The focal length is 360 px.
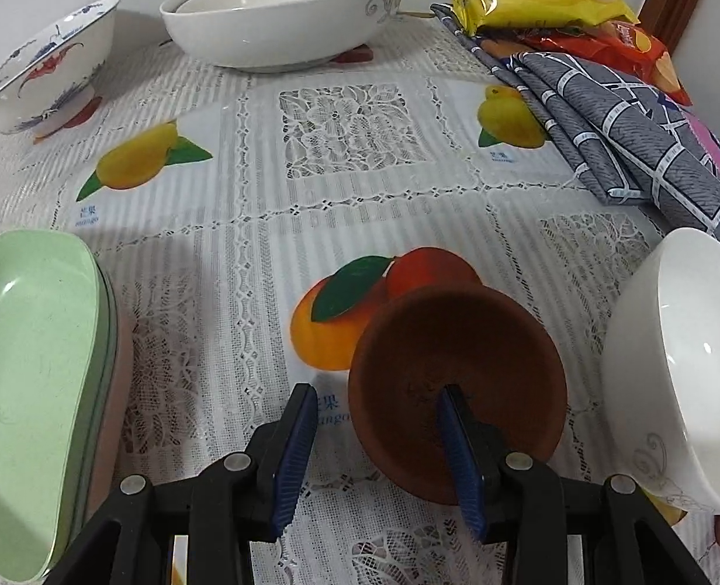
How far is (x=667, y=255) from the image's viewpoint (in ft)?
0.32

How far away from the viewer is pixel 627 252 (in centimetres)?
16.5

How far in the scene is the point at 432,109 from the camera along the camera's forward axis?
20.7cm

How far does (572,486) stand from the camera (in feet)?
0.22

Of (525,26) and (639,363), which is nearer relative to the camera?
(639,363)

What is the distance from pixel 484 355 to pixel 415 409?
3.1 cm

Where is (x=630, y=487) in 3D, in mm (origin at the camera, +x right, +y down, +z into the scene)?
(63, 46, 57)

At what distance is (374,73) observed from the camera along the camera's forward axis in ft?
0.72

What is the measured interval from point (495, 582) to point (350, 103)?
26.0 cm

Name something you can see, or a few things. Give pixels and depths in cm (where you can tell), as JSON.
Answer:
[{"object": "blue-and-red patterned bowl", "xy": [44, 66]}, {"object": "white bowl", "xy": [699, 376]}, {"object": "folded grey checked cloth", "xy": [646, 142], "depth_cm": 13.9}]

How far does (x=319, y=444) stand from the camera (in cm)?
12.0

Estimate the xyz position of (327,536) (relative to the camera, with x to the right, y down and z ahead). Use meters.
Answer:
(-0.012, 0.084, 0.104)

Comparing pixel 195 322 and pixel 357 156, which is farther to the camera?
pixel 357 156

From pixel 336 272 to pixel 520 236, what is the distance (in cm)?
9.3

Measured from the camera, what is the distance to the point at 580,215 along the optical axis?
0.17 m

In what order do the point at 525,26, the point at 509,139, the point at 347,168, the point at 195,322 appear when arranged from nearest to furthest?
the point at 195,322, the point at 347,168, the point at 509,139, the point at 525,26

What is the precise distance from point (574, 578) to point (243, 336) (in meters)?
0.17

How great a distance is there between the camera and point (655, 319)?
8.2 centimetres
